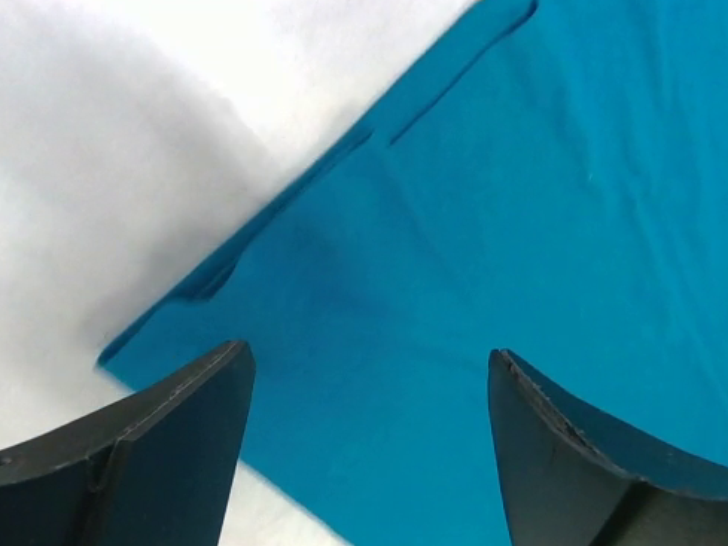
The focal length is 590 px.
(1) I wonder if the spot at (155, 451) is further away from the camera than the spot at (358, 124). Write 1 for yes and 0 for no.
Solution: 0
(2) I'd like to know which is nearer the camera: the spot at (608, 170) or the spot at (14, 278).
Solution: The spot at (14, 278)
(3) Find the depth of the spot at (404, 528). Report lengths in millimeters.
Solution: 283 mm
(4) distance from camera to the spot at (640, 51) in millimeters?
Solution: 250 mm
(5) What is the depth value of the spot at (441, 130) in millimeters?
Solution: 224 mm
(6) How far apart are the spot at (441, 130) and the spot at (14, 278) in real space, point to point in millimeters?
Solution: 154 mm
